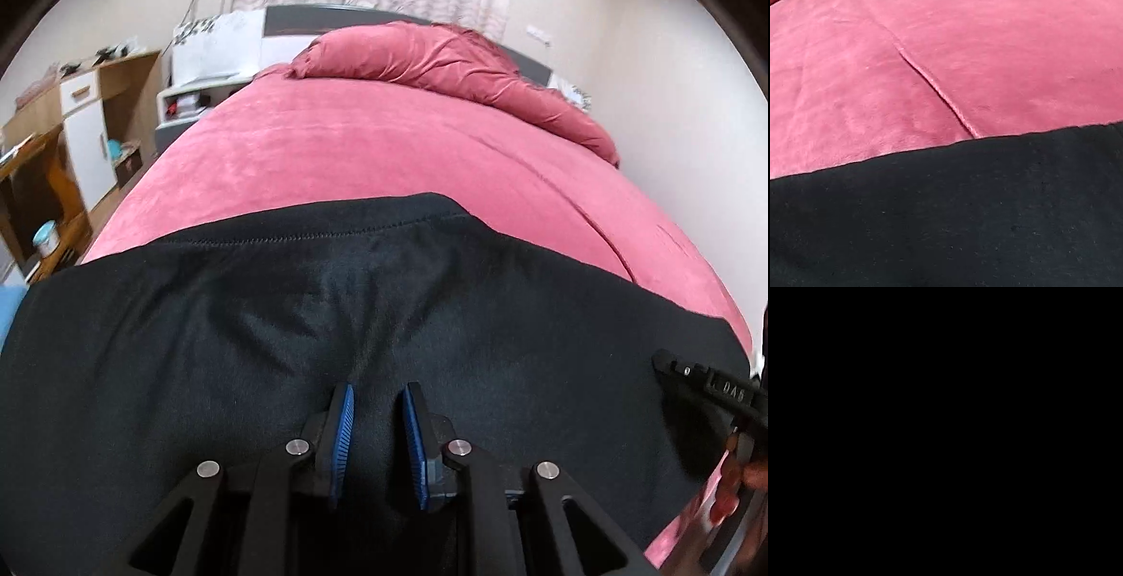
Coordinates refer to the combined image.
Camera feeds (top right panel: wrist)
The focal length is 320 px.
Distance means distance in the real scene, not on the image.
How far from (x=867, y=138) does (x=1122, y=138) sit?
142 millimetres

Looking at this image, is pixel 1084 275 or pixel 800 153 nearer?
pixel 1084 275

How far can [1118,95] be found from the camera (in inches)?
7.50

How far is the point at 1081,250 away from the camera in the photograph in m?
0.105

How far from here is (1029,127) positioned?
18.2 cm

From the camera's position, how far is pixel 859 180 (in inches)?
5.75

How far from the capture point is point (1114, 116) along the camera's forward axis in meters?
0.178

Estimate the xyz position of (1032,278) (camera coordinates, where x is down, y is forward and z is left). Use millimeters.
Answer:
(45, 101, -31)

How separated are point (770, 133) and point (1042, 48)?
224 mm

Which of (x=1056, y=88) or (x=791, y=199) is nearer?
(x=791, y=199)

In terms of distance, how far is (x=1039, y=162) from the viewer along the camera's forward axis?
0.135 metres

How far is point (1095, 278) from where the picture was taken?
97 millimetres

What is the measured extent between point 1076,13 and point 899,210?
11.06 inches

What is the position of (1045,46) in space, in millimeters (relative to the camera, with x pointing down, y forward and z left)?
(-81, 246, -82)

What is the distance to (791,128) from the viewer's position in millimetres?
223

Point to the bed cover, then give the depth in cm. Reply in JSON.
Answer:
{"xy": [939, 48], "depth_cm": 26.7}

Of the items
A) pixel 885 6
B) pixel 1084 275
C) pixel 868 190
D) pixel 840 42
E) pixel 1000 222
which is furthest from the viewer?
pixel 885 6

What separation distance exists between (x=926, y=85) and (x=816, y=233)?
0.431 feet
